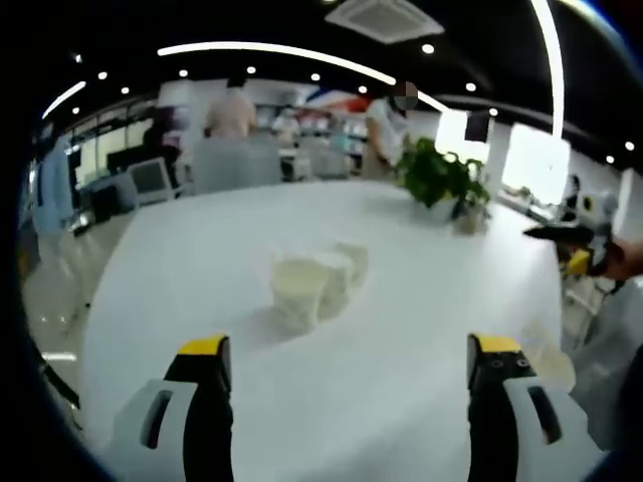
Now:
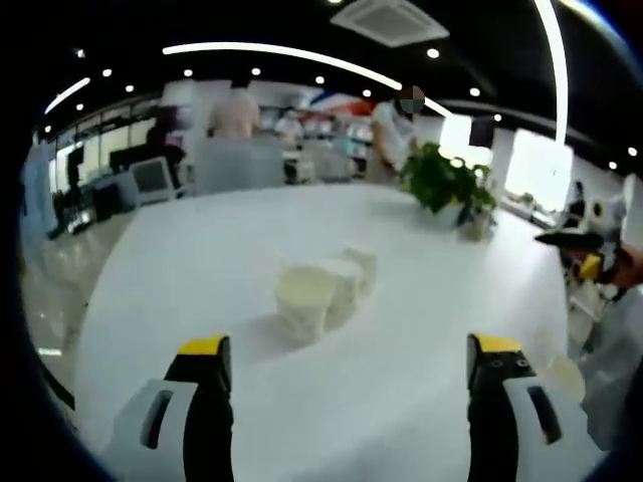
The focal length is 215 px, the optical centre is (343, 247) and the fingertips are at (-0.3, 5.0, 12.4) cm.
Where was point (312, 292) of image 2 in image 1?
[305, 283]
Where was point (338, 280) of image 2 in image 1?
[330, 272]
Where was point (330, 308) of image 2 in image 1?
[323, 299]
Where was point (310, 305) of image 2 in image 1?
[302, 295]
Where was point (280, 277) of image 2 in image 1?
[275, 270]
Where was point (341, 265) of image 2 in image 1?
[332, 258]
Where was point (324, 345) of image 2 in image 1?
[317, 335]
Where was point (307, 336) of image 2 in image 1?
[302, 326]
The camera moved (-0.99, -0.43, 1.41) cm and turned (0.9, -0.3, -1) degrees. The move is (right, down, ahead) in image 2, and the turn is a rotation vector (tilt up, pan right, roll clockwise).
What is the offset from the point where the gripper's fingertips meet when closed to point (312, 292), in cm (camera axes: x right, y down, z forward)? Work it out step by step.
In image 1: (305, 283)
Lens distortion: small
Without the rotation = (305, 283) rotated by (-0.9, 0.3, 1) degrees = (305, 286)
Parallax in x = 305 - 312 = -7 px, too small to triangulate
Depth ≈ 23.7 cm
Right of the camera ≈ -3.5 cm
Down from the camera ≈ 5.1 cm
From the fingertips = (right, down, depth) - fingertips = (-3.5, 5.1, 23.7) - (-0.3, 5.0, 12.4) = (-3.2, 0.1, 11.3) cm
Between the fingers? no
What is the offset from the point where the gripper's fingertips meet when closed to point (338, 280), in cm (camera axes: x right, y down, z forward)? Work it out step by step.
In image 1: (330, 272)
Lens distortion: small
Without the rotation = (330, 272) rotated by (-0.9, 0.3, 1) degrees = (331, 275)
Parallax in x = 331 - 338 = -7 px, too small to triangulate
Depth ≈ 26.3 cm
Right of the camera = (x - centre x) × depth / focal length = (338 - 343) × 26.3 / 215 = -0.6 cm
Down from the camera = (y - centre y) × depth / focal length = (280 - 247) × 26.3 / 215 = 4.0 cm
From the fingertips = (right, down, depth) - fingertips = (-0.6, 4.0, 26.3) - (-0.3, 5.0, 12.4) = (-0.3, -1.0, 13.9) cm
Between the fingers? no
